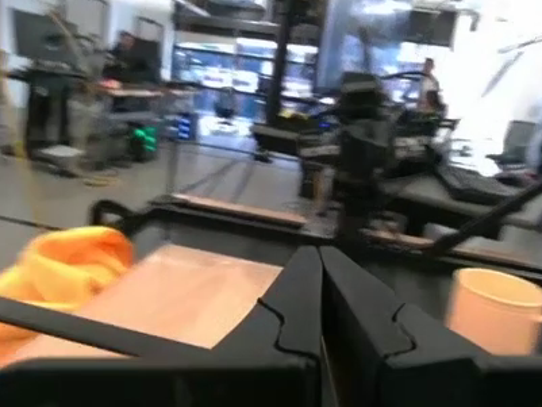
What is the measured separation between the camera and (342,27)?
107.6 centimetres

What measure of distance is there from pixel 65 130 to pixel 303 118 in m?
3.45

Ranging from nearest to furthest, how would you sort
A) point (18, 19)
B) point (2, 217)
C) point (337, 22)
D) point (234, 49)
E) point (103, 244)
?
point (103, 244)
point (337, 22)
point (2, 217)
point (18, 19)
point (234, 49)

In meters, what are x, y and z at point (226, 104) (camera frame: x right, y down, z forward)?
(-0.481, -1.069, 4.731)

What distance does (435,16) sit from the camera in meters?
4.03

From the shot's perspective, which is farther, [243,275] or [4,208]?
[4,208]

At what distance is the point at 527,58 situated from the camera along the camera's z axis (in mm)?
3827

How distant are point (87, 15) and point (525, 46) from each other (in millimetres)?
4052

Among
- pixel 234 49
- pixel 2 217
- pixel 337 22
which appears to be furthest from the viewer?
pixel 234 49

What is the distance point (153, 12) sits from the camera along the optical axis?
15.319 ft

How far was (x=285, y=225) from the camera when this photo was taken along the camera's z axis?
750 millimetres

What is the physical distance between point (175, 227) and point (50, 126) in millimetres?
3732

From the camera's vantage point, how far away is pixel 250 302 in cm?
41.9

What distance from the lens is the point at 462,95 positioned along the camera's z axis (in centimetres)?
412.1

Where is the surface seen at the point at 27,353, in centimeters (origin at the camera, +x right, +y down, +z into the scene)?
(-16.7, 10.3, 30.4)

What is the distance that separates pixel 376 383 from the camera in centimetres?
6.3

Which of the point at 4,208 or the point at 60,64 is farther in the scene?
the point at 60,64

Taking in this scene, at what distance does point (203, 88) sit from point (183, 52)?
0.45 m

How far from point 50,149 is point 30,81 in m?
0.58

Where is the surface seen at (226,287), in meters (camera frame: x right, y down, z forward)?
(-0.044, 0.083, 0.439)

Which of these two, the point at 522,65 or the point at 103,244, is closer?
the point at 103,244

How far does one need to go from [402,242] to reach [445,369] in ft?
2.33

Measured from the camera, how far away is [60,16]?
12.915ft
